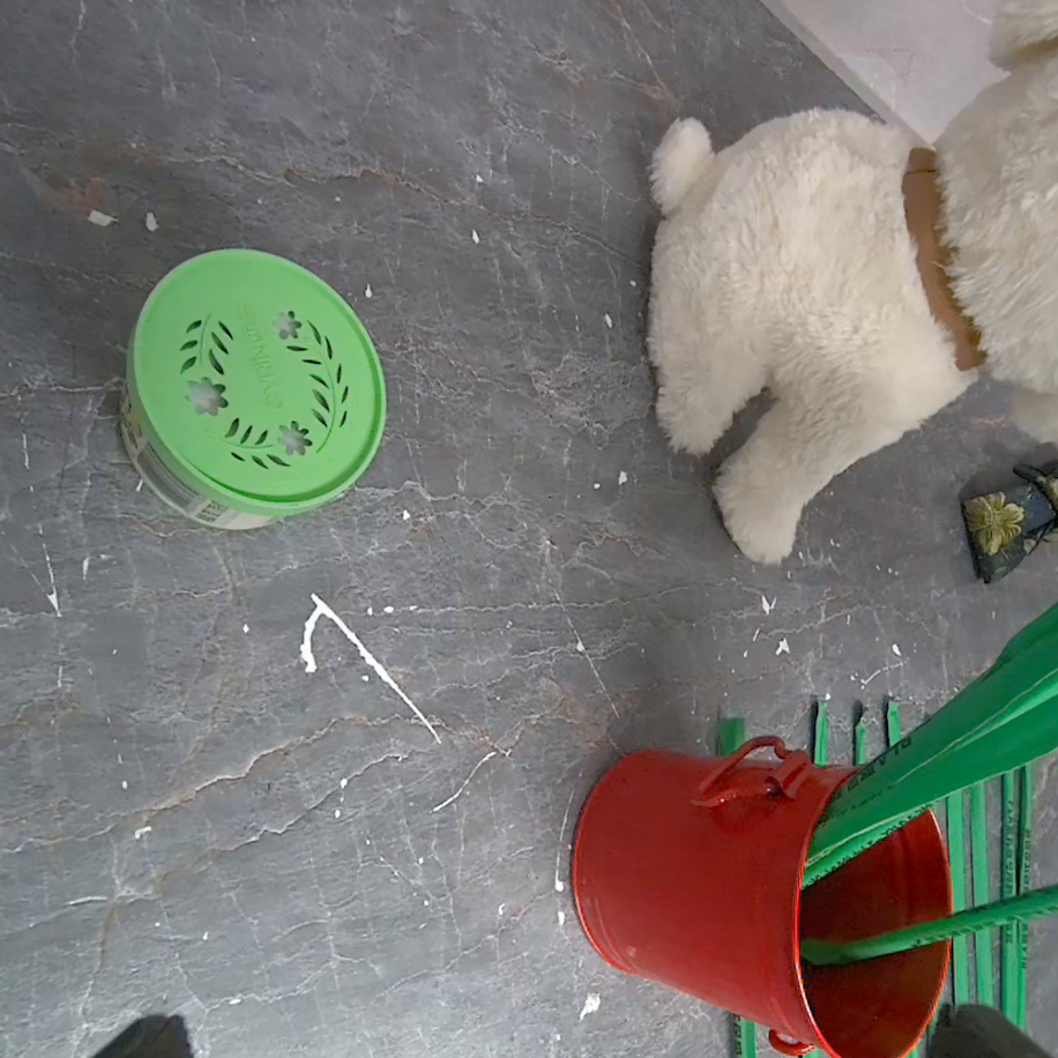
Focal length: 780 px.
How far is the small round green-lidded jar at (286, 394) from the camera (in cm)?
20.3
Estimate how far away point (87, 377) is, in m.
0.231
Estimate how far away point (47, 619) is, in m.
0.221
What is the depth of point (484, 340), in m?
0.317
